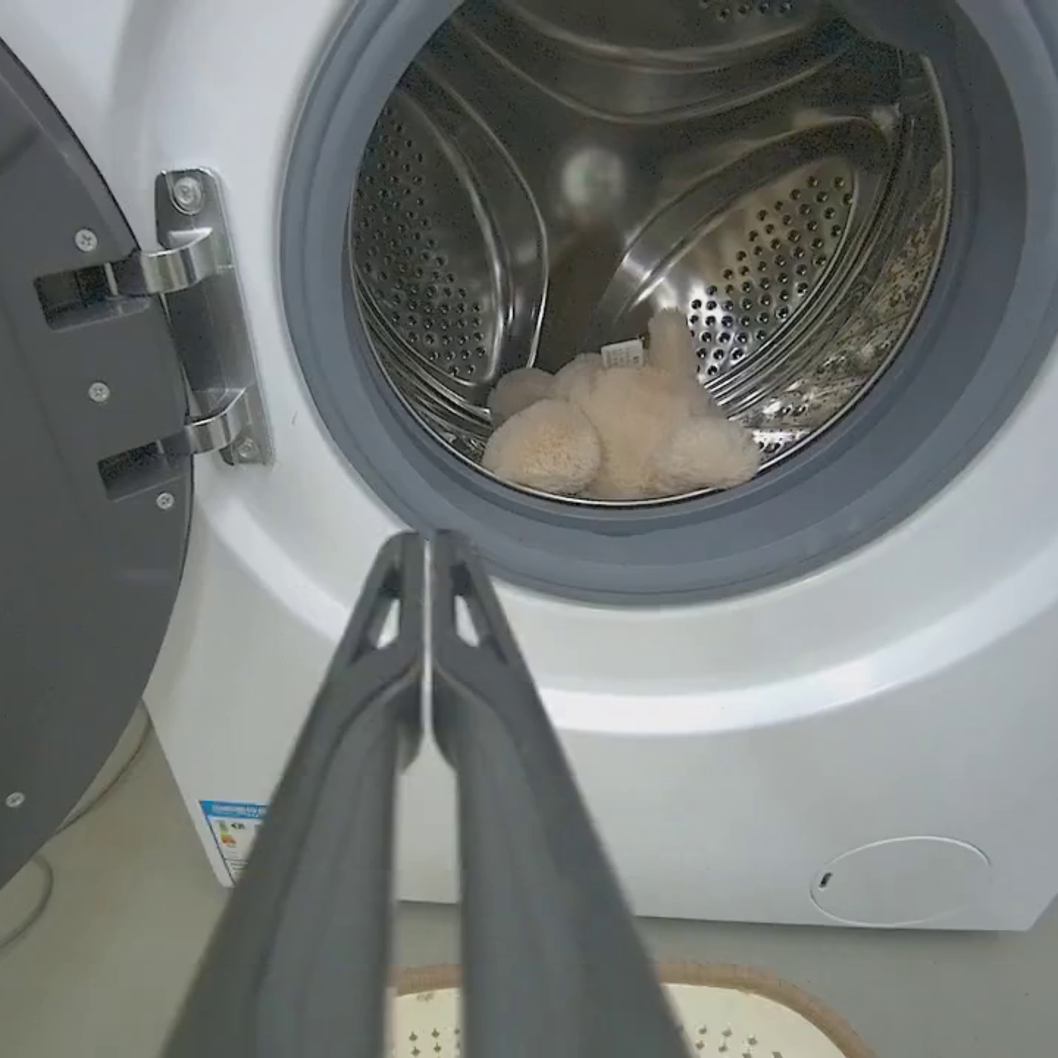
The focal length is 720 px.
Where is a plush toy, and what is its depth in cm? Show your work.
Position in the image: (614, 431)
Opposite edges: (500, 478), (708, 394)
Size in pixels = √((708 - 500)² + (478 - 394)²) = 224 px
Physical size ≈ 15.8 cm
Depth = focal length · physical size / size in pixels = 720 · 15.8 / 224 = 50.8 cm
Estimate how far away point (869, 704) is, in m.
0.40
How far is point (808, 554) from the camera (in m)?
0.37
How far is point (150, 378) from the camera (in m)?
0.30
